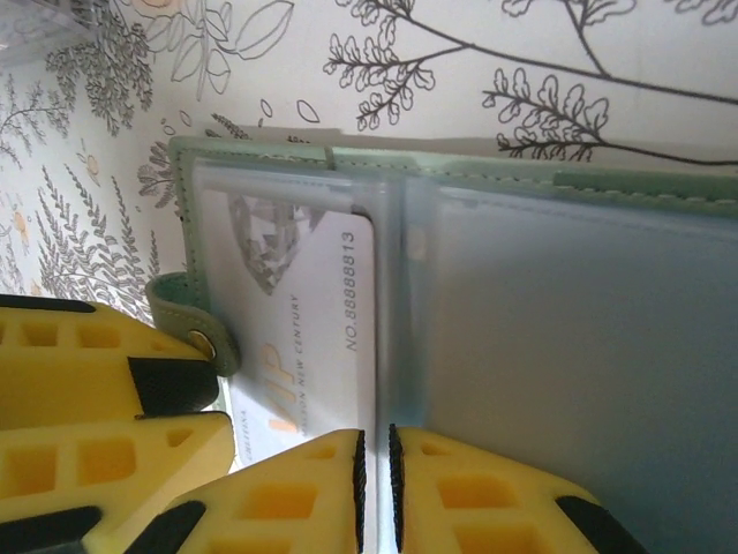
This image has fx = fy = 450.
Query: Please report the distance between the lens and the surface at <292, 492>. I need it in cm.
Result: 7.1 cm
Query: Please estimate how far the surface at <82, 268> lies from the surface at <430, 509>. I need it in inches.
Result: 8.2 in
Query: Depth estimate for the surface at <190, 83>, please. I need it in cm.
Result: 11.6 cm
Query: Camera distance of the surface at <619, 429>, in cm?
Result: 6.4 cm
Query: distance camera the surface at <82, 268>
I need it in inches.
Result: 8.2 in
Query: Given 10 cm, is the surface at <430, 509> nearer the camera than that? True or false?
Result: True
